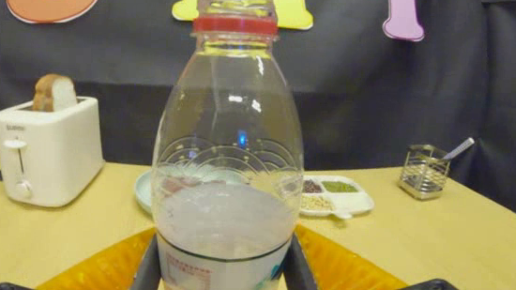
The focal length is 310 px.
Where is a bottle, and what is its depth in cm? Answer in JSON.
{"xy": [230, 136], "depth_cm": 10.0}
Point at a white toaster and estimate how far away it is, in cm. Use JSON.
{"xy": [46, 141], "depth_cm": 34.5}
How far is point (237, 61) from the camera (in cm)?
10.5
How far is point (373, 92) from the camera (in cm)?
70.4
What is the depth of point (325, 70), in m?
0.671
